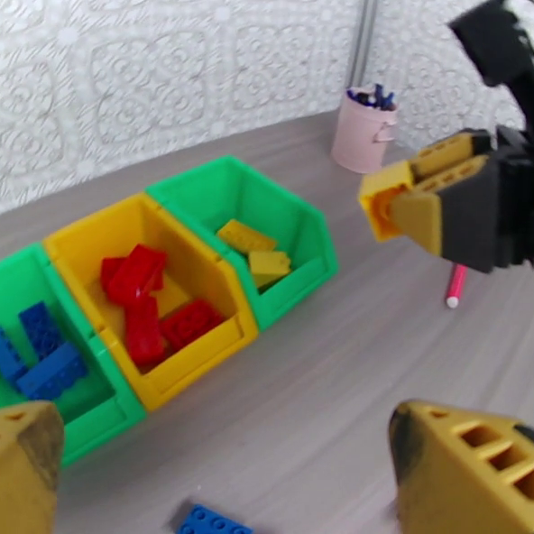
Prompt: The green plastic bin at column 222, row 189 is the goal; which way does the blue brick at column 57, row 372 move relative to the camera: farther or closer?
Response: farther

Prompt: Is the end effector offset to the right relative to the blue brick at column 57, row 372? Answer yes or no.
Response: yes

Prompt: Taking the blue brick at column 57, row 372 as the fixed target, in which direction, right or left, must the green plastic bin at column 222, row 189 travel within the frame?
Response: left

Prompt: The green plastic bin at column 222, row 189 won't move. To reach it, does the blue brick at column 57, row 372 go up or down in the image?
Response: up

